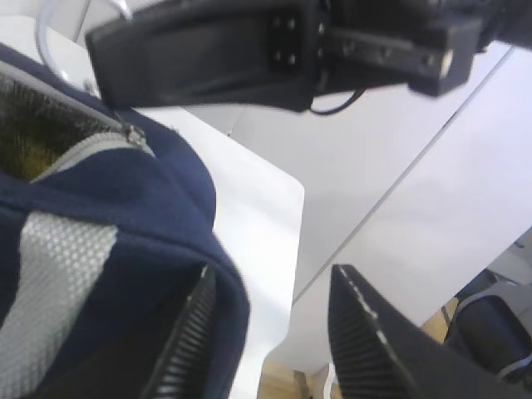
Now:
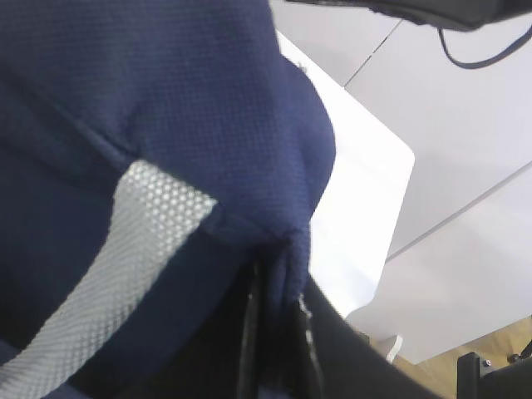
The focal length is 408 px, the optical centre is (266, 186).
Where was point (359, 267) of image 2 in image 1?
[270, 303]
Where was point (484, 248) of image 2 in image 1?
[382, 259]
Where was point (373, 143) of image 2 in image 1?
[263, 182]
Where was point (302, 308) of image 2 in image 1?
on the gripper
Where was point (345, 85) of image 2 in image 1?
[228, 133]
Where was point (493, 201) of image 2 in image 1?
[379, 215]
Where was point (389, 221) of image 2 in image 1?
[290, 252]
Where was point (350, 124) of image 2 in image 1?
[238, 168]
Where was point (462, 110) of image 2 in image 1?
[334, 139]
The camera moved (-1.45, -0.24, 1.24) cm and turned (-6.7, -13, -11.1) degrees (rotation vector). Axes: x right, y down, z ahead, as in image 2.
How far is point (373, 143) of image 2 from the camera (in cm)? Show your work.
Match in image 1: (263, 182)
Lens distortion: small
Corrected for the turn = (263, 182) rotated by (6.7, 13, 11.1) degrees = (363, 142)
Shift in x = 363 − 373 = -10 px
Pixels from centre = 363 − 266 = 97 px
Depth = (focal length × move right − pixels from centre × move ahead) ÷ shift = (408 × (-1.45) − 97 × 1.24) ÷ (-10) = (-591.6 − 120.28) ÷ (-10) = -711.88 ÷ (-10) = 71.2 cm
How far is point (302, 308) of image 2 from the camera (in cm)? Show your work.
Match in image 1: it moves with the camera, so can't triangulate
Depth by eye ≈ 9.0 cm
